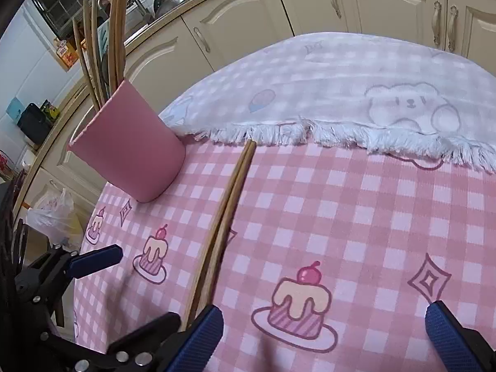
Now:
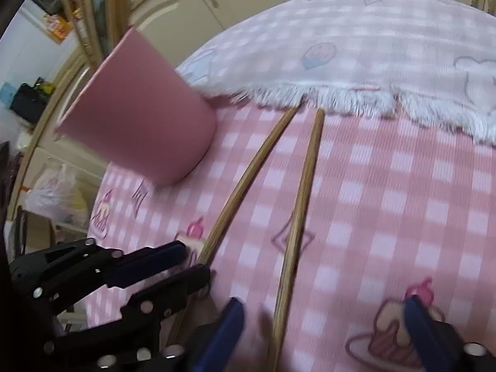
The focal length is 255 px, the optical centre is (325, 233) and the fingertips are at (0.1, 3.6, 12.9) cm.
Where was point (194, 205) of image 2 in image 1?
[162, 216]
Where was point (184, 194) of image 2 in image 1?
[157, 208]
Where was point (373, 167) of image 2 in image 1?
[282, 181]
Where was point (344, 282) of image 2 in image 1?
[253, 266]
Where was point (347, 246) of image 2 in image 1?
[257, 239]
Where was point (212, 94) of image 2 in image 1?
[182, 133]
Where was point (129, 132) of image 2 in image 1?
[120, 157]
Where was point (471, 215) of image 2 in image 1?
[358, 210]
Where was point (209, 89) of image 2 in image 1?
[180, 129]
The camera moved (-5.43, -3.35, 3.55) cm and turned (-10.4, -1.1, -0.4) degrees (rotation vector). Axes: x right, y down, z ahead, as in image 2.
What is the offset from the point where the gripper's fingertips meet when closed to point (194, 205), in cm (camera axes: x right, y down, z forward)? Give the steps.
Same point in image 1: (162, 216)
Lens distortion: noticeable, but triangulation still works here
Without the rotation = (162, 216) rotated by (10.4, 1.1, 0.4) degrees = (164, 168)
Shift in y = 168 − 205 = -37 px
Pixels from centre = 168 − 233 = -65 px
Depth = (focal length × move down − pixels from centre × move ahead) / shift = (255 × (-3.35) − (-65) × 3.55) / (-37) = (-854.25 − (-230.75)) / (-37) = -623.5 / (-37) = 16.9 cm
Right of the camera ≈ -9.6 cm
Down from the camera ≈ -2.0 cm
From the fingertips = (right, down, depth) − fingertips = (-9.6, -2.0, 16.9) − (0.1, 3.6, 12.9) = (-9.7, -5.6, 4.0) cm
Between the fingers? no
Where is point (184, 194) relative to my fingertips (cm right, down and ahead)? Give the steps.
Same point in image 1: (157, 208)
Lens distortion: noticeable, but triangulation still works here
Without the rotation = (157, 208) rotated by (10.4, 1.1, 0.4) degrees = (159, 159)
Shift in y = 159 − 194 = -35 px
Pixels from centre = 159 − 233 = -74 px
Depth = (focal length × move down − pixels from centre × move ahead) / shift = (255 × (-3.35) − (-74) × 3.55) / (-35) = (-854.25 − (-262.7)) / (-35) = -591.55 / (-35) = 16.9 cm
Right of the camera ≈ -10.6 cm
Down from the camera ≈ -2.9 cm
From the fingertips = (right, down, depth) − fingertips = (-10.6, -2.9, 16.9) − (0.1, 3.6, 12.9) = (-10.7, -6.5, 4.0) cm
Between the fingers? no
